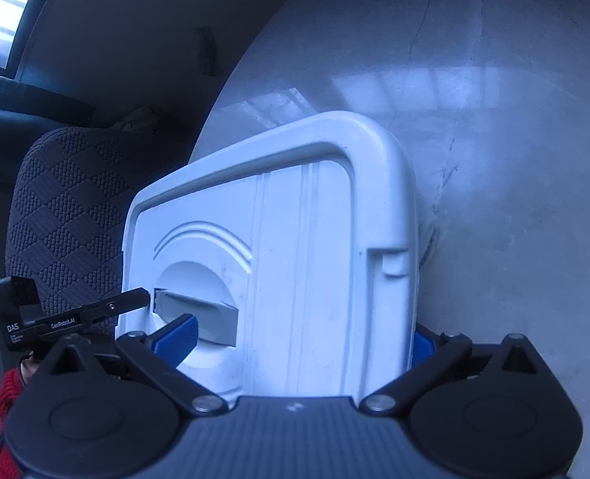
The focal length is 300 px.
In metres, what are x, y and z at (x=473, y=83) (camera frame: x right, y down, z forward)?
(0.116, -0.103, 0.148)

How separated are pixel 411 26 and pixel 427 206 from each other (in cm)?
15.0

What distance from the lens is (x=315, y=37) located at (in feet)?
0.73

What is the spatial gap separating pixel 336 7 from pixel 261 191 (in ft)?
0.70

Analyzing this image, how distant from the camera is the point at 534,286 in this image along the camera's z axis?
11.8 cm

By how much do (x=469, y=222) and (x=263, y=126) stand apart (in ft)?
0.57

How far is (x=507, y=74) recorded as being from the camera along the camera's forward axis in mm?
135

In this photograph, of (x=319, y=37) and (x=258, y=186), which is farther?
(x=319, y=37)

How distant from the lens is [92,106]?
548mm

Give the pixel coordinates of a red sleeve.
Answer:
(9, 385)

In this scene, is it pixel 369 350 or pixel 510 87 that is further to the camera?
pixel 510 87

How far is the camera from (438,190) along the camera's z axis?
0.15 m

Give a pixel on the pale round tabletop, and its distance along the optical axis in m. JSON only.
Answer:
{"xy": [496, 139], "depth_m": 0.139}

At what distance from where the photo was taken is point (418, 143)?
0.543 feet

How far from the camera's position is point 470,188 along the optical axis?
14.6 cm

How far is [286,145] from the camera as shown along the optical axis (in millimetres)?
137

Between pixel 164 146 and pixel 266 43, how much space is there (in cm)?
43.5

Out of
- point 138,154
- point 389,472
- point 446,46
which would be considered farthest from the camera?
point 138,154

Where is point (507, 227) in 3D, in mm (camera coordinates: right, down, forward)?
(115, -7, 131)
